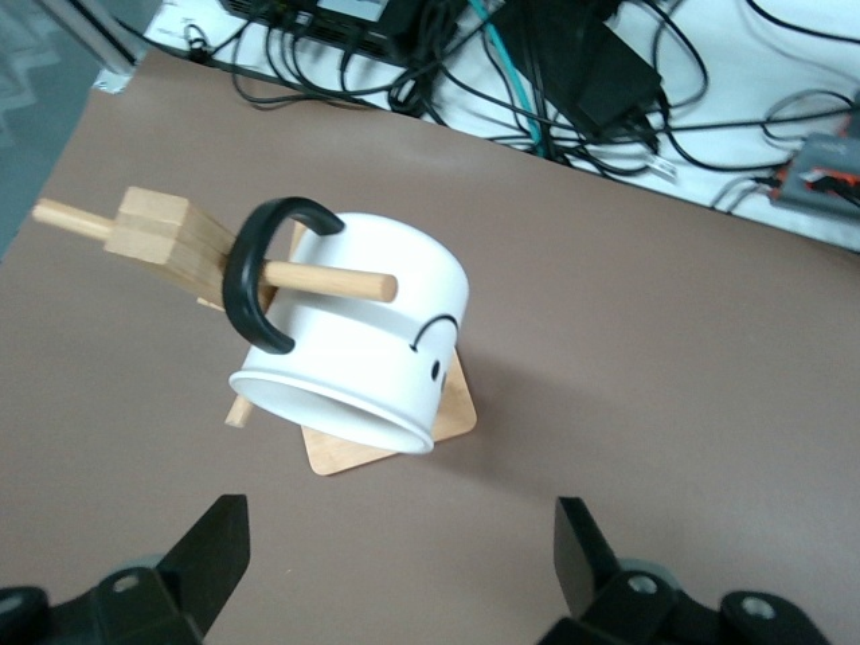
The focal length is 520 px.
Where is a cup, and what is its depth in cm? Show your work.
Location: (351, 368)
Edge pixels: (223, 294), (453, 349)
Size in pixels = √((453 − 223)² + (349 − 294)²) = 236 px
Actual size ≈ 9.8 cm
Distance = focal length × actual size / size in pixels = 520 × 9.8 / 236 = 21.6 cm
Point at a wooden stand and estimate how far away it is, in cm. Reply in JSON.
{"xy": [159, 231], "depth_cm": 17.7}
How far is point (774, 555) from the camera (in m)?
0.424
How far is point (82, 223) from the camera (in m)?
0.201
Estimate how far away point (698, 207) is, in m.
0.495
